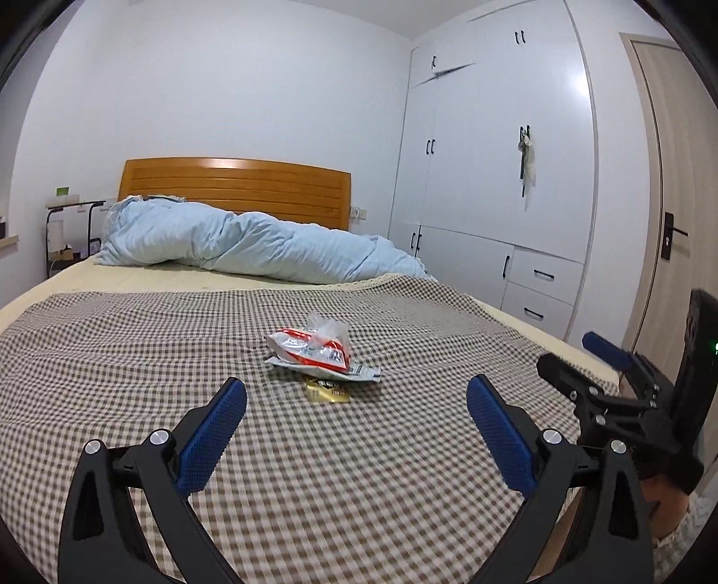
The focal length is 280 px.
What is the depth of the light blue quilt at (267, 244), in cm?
97.1
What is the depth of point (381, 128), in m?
2.060
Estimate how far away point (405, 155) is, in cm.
212.7
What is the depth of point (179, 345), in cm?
41.4
